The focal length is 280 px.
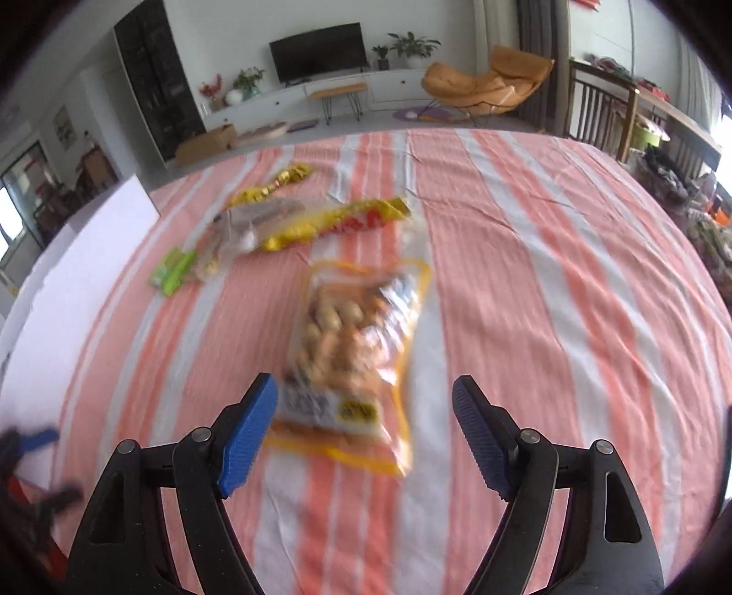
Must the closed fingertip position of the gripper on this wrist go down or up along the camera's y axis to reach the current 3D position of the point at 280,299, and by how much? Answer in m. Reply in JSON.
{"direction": "up", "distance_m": 0.039}

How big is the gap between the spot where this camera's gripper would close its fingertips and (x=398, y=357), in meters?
0.04

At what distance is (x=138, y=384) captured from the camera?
0.19 metres

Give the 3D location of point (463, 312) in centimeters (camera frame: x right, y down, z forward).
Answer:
(7.0, 0.7, 18.5)

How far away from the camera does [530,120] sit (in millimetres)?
1676

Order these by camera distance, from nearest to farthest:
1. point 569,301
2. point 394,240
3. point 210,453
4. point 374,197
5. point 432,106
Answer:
point 210,453 < point 569,301 < point 394,240 < point 374,197 < point 432,106

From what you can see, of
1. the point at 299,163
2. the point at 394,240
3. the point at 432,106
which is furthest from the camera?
the point at 432,106

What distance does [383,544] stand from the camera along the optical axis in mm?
106

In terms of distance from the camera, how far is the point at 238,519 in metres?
0.12

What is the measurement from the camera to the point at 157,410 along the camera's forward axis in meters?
0.17

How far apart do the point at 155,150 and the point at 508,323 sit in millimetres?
3829

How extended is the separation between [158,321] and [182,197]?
30.3 centimetres

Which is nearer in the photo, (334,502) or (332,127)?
(334,502)

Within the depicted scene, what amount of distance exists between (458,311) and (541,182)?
0.24 meters

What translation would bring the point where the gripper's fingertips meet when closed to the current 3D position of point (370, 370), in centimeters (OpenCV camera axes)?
(0.4, 0.0, 2.1)

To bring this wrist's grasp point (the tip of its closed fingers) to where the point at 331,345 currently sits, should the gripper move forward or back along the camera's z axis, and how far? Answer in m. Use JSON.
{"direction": "forward", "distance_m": 0.029}

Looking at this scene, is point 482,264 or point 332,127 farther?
point 332,127

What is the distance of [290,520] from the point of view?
11.9 cm

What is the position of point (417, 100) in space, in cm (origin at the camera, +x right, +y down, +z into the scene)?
(48.9, -176.9, 195.4)

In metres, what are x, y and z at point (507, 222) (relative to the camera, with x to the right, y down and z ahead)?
(0.139, -0.077, 0.236)

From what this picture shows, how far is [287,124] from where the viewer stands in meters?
2.15

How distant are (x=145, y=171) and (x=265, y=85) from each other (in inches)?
86.80

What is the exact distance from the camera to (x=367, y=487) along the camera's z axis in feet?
0.42

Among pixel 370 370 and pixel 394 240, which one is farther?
pixel 394 240

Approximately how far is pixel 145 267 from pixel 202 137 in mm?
2624

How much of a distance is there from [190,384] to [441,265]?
217 millimetres

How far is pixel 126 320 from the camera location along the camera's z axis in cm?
24.0
